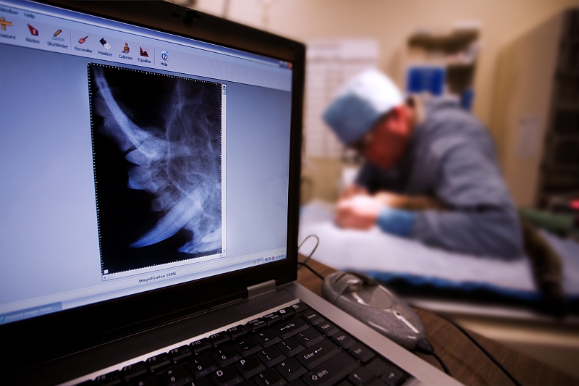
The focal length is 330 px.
1. Estimate the real-world distance between the black laptop key at [318, 353] and the blue surgical cap at [361, 105].
Options: 80.7cm | 118.8cm
80.7cm
2. How far off is the blue surgical cap from whoever took this picture?
Options: 429.0cm | 203.7cm | 903.6cm | 96.7cm
96.7cm
3. how about pixel [284, 124], is it farther than 20cm from the camera
Options: No | Yes
Yes
